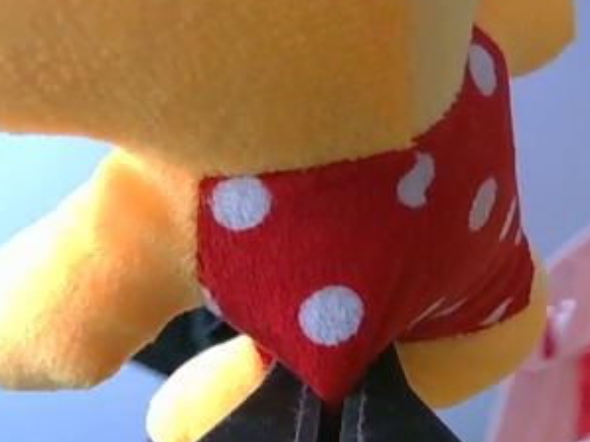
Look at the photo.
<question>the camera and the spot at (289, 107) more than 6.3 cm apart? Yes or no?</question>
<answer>Yes.</answer>
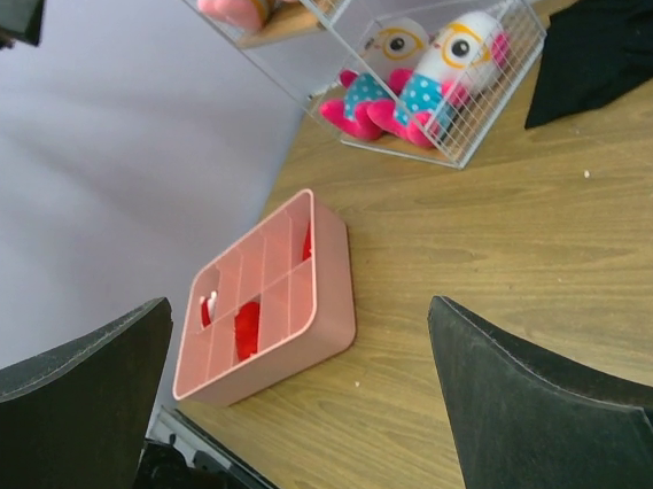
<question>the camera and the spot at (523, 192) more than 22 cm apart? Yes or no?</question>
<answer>Yes.</answer>
